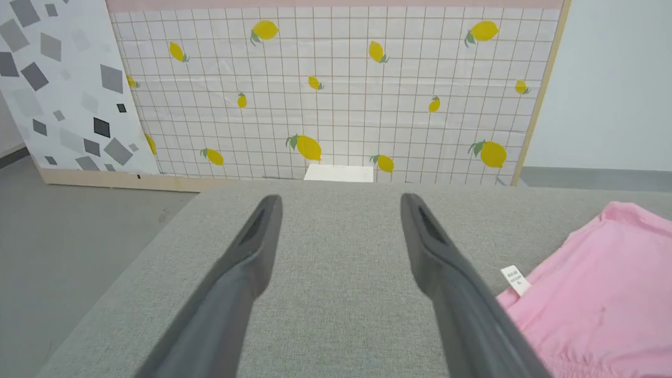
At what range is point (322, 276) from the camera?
319 millimetres

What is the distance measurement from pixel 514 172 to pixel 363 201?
77.7 cm

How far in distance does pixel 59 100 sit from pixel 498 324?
1417 millimetres

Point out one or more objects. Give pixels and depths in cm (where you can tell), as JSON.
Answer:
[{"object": "garment", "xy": [627, 293]}, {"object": "lemon-print grid panel", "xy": [335, 82], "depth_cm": 89.6}]

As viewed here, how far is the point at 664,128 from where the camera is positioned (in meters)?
1.040

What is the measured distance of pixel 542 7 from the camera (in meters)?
0.755

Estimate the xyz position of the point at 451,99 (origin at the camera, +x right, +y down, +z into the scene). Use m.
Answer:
(0.339, -0.267, 0.892)

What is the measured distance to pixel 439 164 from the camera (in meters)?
1.003

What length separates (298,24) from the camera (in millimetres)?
821

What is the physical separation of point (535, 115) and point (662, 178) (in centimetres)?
72.9

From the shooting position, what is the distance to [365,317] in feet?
0.907

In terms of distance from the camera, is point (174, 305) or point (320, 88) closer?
point (174, 305)

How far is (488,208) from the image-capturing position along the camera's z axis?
426 millimetres

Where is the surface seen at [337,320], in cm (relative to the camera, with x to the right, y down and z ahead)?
(0.1, 11.8, 27.5)

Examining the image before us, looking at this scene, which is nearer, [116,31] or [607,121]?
[116,31]

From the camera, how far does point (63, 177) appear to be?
3.886 ft

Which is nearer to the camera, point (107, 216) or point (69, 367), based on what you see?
point (69, 367)

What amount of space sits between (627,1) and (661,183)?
0.713 meters
